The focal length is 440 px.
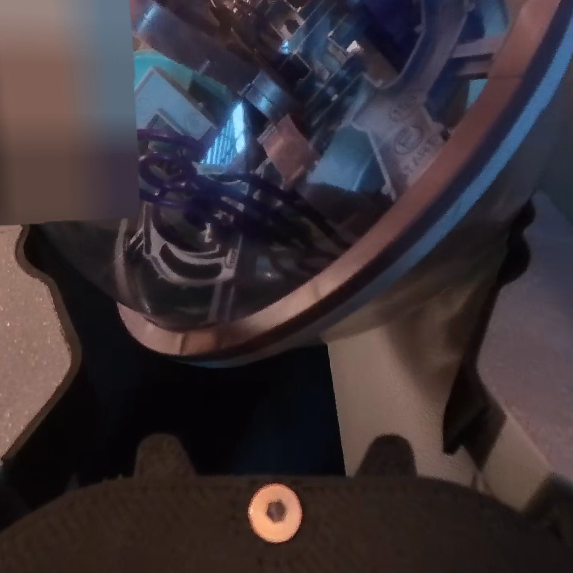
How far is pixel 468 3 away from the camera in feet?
0.236

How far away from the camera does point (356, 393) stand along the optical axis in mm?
186

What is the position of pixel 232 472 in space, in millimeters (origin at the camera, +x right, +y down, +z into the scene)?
(-36, 116, 314)

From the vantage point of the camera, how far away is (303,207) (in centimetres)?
8.2

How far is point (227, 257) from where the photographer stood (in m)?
0.090

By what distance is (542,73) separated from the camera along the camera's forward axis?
61 millimetres

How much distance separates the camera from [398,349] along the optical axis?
0.568 ft

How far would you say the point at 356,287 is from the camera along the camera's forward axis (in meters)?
0.075

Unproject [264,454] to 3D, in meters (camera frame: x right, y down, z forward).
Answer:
(-0.015, 0.106, 0.316)

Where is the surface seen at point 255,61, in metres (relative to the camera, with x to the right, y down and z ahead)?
(-0.006, -0.045, 0.080)

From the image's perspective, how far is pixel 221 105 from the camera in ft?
0.272

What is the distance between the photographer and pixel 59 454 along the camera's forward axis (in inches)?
2.74

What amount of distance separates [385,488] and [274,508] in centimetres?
1.3
